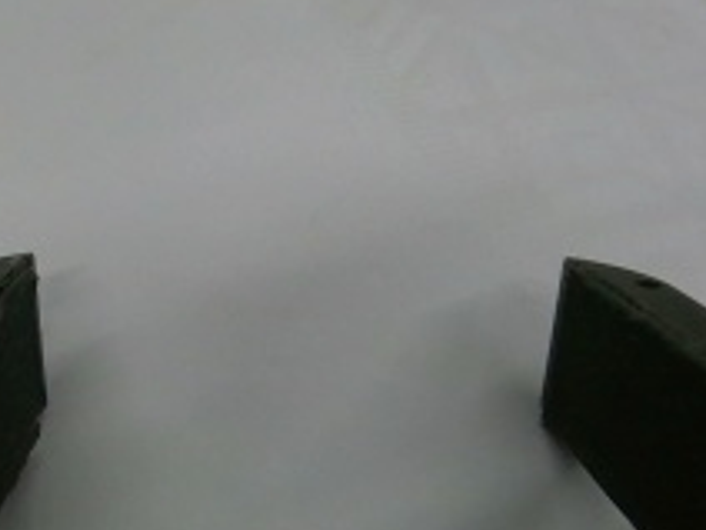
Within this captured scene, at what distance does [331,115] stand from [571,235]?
4.6 centimetres

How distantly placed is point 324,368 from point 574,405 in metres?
0.035

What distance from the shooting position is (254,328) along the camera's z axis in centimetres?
11.1

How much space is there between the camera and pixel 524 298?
121 millimetres

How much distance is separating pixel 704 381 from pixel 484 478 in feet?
0.133

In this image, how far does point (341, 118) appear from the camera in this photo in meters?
0.133

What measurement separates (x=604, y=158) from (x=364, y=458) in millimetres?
71

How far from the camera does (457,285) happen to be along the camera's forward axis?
0.393 feet

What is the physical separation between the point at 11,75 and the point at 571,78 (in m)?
0.106

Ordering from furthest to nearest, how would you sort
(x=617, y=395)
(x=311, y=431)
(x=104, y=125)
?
(x=104, y=125), (x=311, y=431), (x=617, y=395)

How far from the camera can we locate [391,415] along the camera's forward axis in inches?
4.24

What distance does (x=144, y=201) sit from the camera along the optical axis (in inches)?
4.68

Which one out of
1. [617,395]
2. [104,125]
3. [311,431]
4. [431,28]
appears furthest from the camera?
[431,28]

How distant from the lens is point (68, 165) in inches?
4.72

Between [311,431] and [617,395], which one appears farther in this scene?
[311,431]

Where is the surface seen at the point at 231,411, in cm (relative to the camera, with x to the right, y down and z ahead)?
(-1.8, 2.1, 10.4)

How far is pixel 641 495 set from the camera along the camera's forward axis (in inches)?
3.17

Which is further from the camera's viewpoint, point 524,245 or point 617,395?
point 524,245

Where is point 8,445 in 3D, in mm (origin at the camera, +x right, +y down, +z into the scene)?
(-39, 20, 76)

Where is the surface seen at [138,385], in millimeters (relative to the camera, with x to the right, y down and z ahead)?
(-32, 18, 104)

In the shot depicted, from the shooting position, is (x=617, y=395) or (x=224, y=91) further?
(x=224, y=91)

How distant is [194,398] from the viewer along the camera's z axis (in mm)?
104
